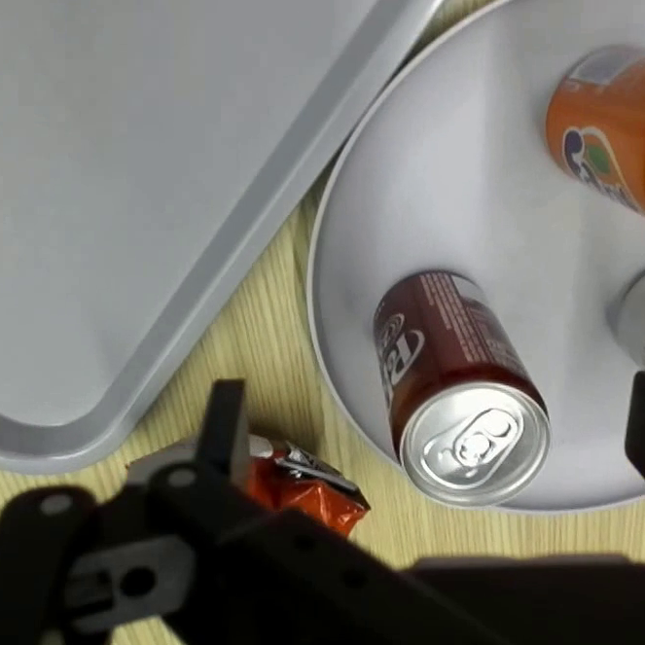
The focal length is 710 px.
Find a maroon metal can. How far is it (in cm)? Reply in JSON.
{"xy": [456, 376], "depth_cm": 24.5}
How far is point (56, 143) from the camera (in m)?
0.305
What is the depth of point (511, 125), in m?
0.307
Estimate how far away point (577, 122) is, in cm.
27.0
